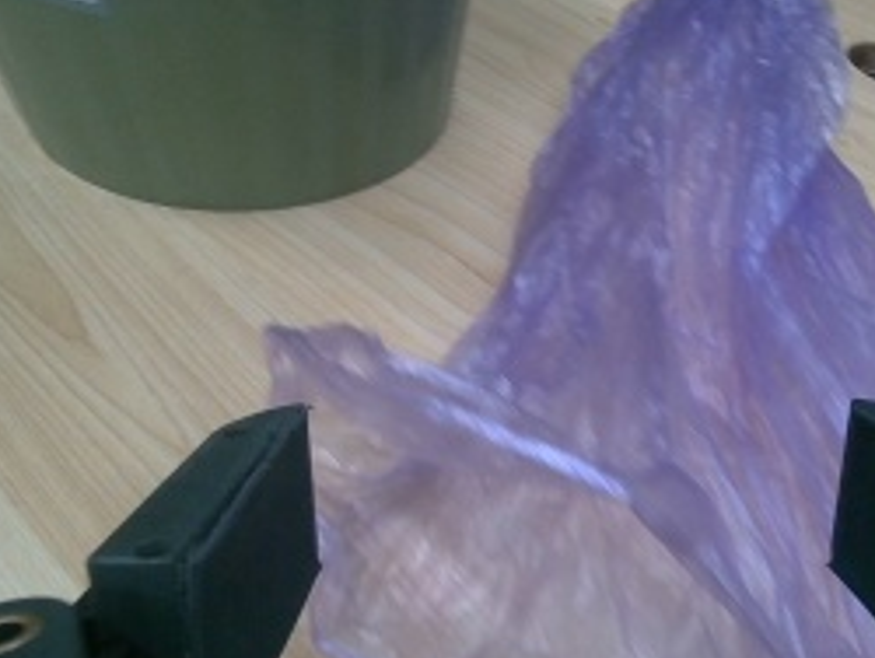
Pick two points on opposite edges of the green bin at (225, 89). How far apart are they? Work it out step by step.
True size: about 14.4 cm
Edges: (8, 89), (449, 89)
Apparent size = 449 - 8 = 441 px
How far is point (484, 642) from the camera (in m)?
0.174
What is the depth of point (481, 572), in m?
0.184
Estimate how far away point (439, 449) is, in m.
0.201
